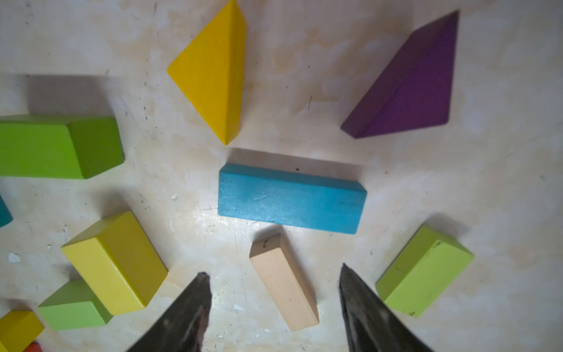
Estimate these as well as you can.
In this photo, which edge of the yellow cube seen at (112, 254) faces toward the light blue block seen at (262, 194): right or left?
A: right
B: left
A: right
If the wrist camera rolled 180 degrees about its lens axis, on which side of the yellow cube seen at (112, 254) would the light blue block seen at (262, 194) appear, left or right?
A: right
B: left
B: left
